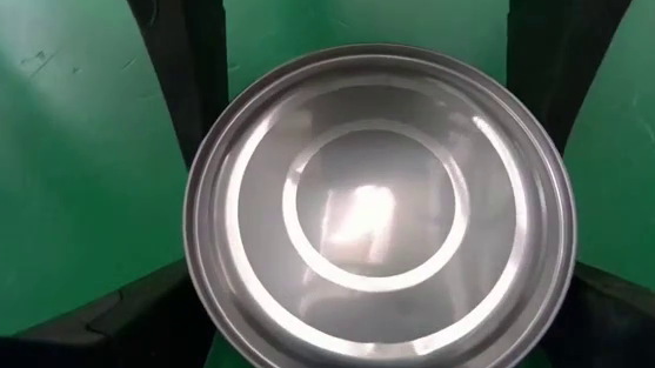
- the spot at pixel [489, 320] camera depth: 0.072m
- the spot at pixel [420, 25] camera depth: 0.156m
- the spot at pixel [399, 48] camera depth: 0.089m
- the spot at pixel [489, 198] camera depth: 0.082m
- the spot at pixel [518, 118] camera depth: 0.085m
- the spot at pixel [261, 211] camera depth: 0.084m
